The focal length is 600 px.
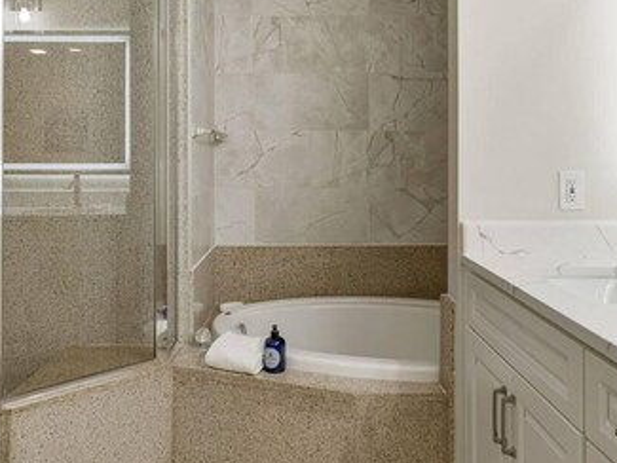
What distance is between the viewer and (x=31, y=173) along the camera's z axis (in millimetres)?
2015

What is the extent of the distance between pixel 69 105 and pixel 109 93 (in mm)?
152

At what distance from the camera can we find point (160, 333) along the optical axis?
2400mm

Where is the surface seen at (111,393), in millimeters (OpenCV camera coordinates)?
(-692, 557, 2163)

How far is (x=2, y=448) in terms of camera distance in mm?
1960

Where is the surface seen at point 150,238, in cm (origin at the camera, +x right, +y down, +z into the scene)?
(-63, 2, 238)

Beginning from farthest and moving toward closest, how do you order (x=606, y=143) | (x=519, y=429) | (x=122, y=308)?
(x=122, y=308)
(x=606, y=143)
(x=519, y=429)

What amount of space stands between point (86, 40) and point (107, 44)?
0.25 feet

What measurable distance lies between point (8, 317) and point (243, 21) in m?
1.78

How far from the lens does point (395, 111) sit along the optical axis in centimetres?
301

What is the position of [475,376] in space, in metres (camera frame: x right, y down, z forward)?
(0.48, 0.41, 1.80)

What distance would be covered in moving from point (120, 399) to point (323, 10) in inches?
79.5

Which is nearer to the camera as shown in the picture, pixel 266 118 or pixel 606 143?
pixel 606 143

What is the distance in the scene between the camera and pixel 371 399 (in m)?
2.02

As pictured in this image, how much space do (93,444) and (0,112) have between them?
116cm

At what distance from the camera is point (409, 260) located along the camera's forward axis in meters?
3.09

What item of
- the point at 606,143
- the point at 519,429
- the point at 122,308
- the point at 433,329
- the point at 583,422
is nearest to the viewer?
the point at 583,422

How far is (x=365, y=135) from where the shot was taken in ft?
9.93

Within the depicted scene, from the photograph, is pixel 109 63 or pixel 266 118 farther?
pixel 266 118

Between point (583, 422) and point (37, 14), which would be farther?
point (37, 14)

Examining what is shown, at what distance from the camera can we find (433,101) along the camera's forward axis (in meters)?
3.00

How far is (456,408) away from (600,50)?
1.21 metres

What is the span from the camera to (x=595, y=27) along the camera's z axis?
1812 millimetres
